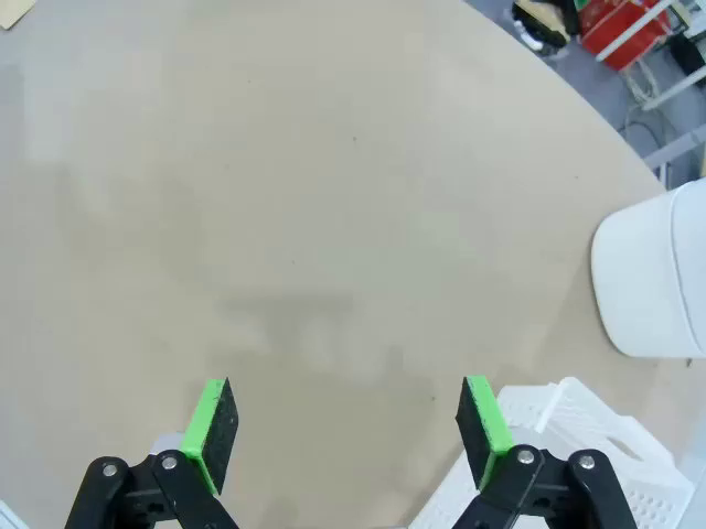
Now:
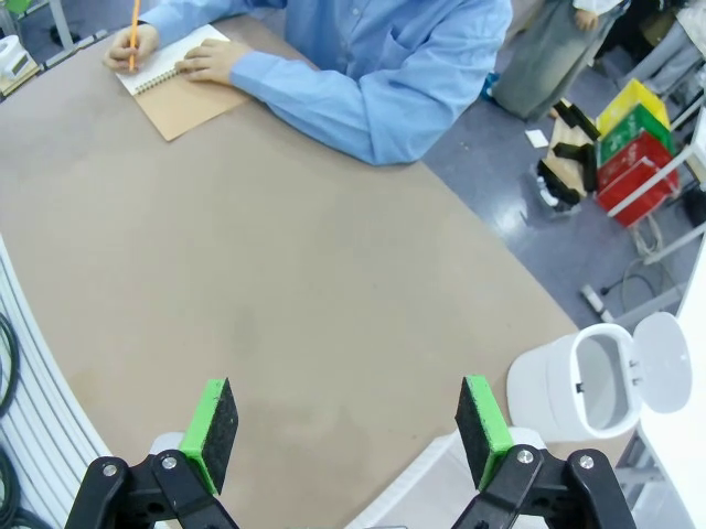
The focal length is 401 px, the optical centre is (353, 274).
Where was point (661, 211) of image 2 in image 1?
[650, 56]
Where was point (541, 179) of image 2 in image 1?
[518, 23]
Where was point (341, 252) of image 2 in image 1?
[278, 89]
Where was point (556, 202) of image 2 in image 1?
[541, 45]
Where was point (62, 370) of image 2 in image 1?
out of view
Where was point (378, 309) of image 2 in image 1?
[363, 171]
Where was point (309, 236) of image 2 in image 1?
[218, 75]
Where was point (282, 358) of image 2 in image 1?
[205, 299]
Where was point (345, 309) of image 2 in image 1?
[303, 182]
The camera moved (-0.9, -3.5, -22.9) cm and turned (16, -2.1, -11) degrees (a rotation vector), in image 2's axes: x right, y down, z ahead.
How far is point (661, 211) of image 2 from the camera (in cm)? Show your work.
In image 1: (650, 56)
Lens distortion: too large to triangulate
Depth by eye: about 208.2 cm
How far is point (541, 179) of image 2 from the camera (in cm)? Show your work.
In image 1: (518, 23)
Lens distortion: too large to triangulate
Depth by eye: about 177.3 cm
